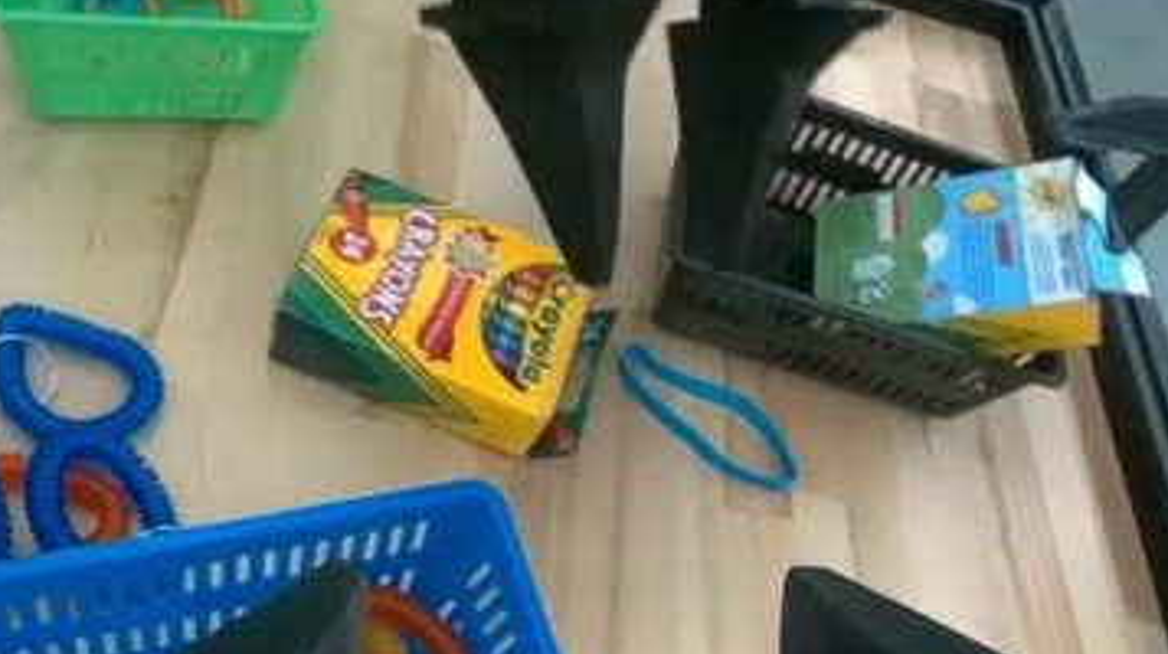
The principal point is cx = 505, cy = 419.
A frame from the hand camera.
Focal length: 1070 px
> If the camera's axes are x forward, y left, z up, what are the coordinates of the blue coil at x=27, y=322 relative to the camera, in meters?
(0.333, 0.147, 0.031)
